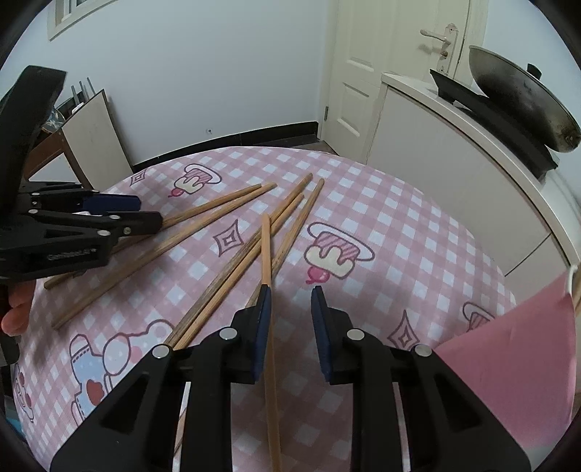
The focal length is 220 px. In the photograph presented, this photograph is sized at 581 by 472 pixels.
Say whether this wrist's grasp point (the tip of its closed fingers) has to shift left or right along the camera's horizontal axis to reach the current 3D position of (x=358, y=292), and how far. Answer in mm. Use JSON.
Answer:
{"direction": "right", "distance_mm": 44}

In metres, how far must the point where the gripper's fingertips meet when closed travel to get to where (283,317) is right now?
0.01

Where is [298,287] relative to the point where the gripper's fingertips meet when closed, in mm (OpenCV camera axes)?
(5, -4, 13)

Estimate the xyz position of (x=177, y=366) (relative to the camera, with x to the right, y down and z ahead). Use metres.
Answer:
(-0.039, 0.045, 0.061)

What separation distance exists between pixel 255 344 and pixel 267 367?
0.05 meters

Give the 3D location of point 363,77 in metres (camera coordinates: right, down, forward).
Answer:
(0.389, -0.835, 0.912)

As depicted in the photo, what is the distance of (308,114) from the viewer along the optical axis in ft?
4.69

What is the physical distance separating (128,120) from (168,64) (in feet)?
1.35

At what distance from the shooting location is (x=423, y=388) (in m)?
0.05

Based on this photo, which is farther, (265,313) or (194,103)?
(194,103)

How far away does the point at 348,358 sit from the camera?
7.0 cm

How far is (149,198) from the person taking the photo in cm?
18.8

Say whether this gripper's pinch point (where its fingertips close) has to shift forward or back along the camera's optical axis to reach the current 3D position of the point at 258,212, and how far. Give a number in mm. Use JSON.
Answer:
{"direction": "forward", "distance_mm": 50}

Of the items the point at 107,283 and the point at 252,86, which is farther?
the point at 252,86

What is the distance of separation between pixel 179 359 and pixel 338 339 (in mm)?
60

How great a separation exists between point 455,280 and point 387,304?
0.07 meters

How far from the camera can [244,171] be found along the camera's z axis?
0.693 feet

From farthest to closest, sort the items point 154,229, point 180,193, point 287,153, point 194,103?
point 194,103, point 287,153, point 180,193, point 154,229

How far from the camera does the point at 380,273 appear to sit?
0.488 ft

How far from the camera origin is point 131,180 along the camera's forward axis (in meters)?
0.21

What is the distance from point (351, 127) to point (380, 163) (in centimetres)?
92.2

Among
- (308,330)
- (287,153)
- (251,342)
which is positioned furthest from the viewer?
(287,153)

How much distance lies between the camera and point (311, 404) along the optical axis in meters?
0.10

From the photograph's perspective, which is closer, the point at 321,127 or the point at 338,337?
the point at 338,337

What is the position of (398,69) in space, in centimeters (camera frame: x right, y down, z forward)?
(47.9, -73.5, 69.7)

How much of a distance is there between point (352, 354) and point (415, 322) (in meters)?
0.08

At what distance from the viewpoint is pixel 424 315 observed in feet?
0.42
